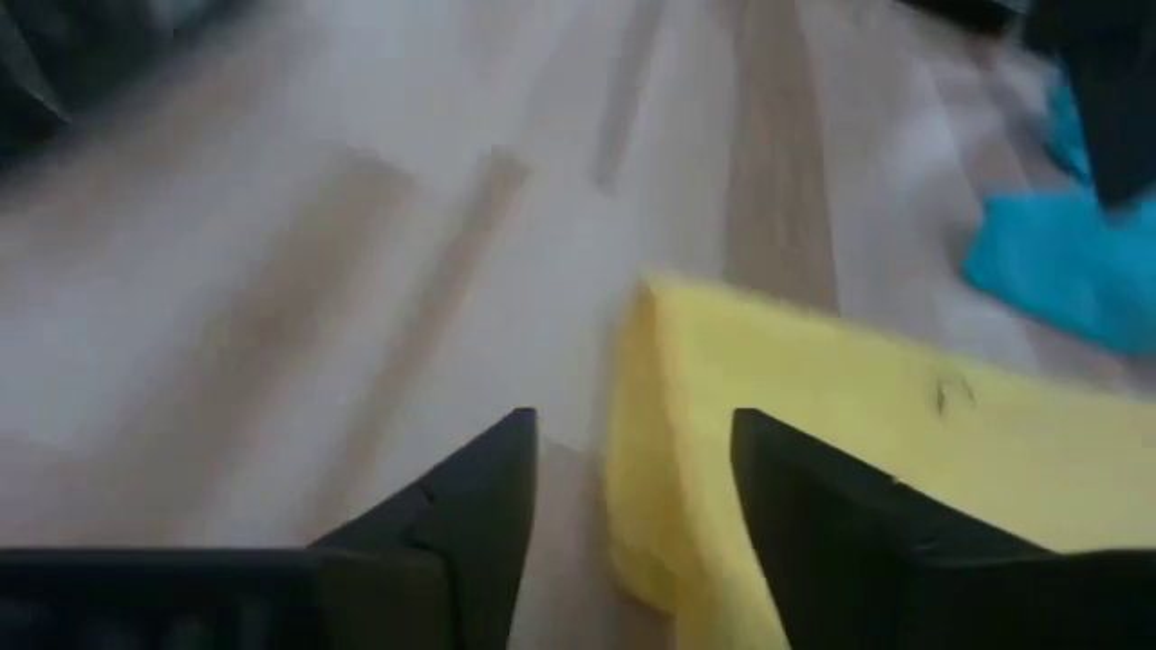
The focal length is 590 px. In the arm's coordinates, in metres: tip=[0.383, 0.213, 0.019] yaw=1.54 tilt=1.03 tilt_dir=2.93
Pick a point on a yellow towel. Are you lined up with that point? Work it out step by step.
Yellow towel: at (1030, 450)
Where the gripper would land, going straight down: (582, 493)
Offset right in the picture ≈ 0.137 m
Offset up in the picture ≈ 0.025 m
Picture right, in the arm's axes = (cos(yaw), sin(yaw)) = (cos(1.54), sin(1.54)) = (0.031, 1.000)
Picture up, in the arm's axes = (-sin(yaw), cos(yaw)) = (-1.000, 0.031)
Move = offset right · picture right + offset up · picture up = 0.137 · (0.031, 1.000) + 0.025 · (-1.000, 0.031) = (-0.021, 0.138) m
Target = tip + move = (0.383, 0.213) + (-0.021, 0.138) = (0.362, 0.351) m
Length of the move = √((-0.021)² + 0.138²) = 0.140 m
Lined up (within 0.02 m)? 0.140 ≥ 0.02, so no
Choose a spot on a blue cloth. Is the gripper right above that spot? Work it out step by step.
Blue cloth: at (1061, 260)
Where the gripper would land, going straight down: (582, 493)
Offset right in the picture ≈ 0.198 m
Offset up in the picture ≈ 0.114 m
Picture right, in the arm's axes = (cos(yaw), sin(yaw)) = (cos(1.54), sin(1.54)) = (0.031, 1.000)
Picture up, in the arm's axes = (-sin(yaw), cos(yaw)) = (-1.000, 0.031)
Move = offset right · picture right + offset up · picture up = 0.198 · (0.031, 1.000) + 0.114 · (-1.000, 0.031) = (-0.108, 0.202) m
Target = tip + move = (0.383, 0.213) + (-0.108, 0.202) = (0.275, 0.415) m
Length of the move = √((-0.108)² + 0.202²) = 0.229 m
Lined up (within 0.02 m)? 0.229 ≥ 0.02, so no
